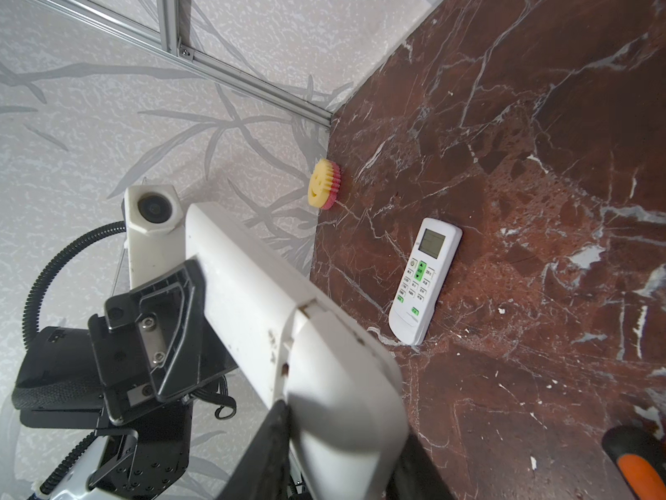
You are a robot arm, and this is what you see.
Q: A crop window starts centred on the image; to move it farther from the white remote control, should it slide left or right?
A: left
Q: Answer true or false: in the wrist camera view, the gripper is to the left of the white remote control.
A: true
